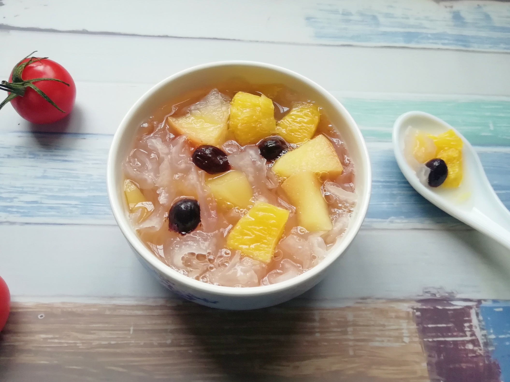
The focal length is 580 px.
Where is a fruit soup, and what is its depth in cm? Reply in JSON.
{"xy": [239, 183], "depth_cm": 25.7}
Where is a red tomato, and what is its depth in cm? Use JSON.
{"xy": [49, 88], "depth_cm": 30.5}
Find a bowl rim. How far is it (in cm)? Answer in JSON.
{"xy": [219, 288], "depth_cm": 21.8}
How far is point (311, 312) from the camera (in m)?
0.28
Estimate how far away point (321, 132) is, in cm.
27.4
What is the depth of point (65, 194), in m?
0.30
